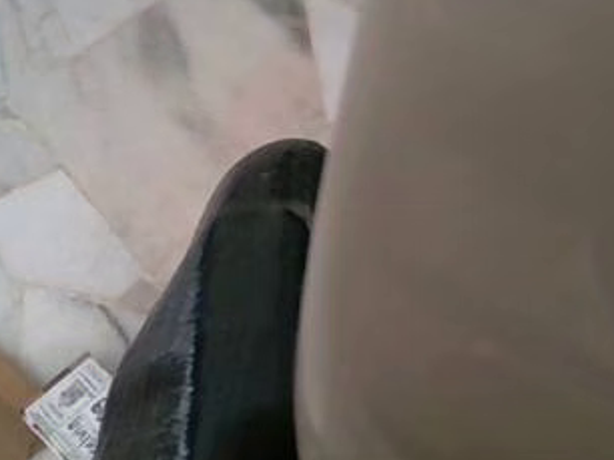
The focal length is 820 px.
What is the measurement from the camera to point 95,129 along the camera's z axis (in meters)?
0.969

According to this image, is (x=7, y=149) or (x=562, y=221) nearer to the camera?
(x=562, y=221)

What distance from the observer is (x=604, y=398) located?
6.3cm

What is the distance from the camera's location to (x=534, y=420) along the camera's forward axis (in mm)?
66

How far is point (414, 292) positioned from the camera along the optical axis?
2.54 inches

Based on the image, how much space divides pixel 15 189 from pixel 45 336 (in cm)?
18.9

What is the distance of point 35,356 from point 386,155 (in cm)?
81.8

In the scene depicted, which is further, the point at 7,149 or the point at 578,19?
the point at 7,149

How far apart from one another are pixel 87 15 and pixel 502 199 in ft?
3.579

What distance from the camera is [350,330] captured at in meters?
0.070

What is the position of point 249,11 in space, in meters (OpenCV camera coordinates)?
(-0.075, -0.293, 1.078)

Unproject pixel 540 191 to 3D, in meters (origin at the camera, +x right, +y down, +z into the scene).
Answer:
(0.017, -0.003, 0.058)

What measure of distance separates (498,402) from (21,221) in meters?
0.900

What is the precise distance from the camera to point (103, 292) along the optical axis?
0.859 meters

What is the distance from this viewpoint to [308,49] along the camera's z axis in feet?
3.424

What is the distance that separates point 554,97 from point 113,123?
0.958 meters

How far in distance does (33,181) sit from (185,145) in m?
0.177

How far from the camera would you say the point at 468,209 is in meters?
0.060

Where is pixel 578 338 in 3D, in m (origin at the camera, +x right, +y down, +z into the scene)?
(0.021, 0.008, 0.062)

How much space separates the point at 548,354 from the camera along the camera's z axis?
0.206 feet
